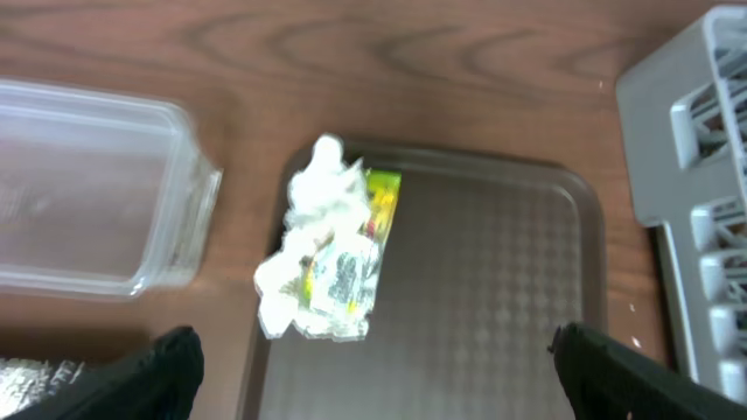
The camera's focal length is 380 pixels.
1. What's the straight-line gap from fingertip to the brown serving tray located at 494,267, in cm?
Approximately 27.8 centimetres.
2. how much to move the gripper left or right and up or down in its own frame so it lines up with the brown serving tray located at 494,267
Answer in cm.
10.9 centimetres to the right; 12.9 centimetres down.
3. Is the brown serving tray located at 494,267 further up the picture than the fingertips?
Yes.
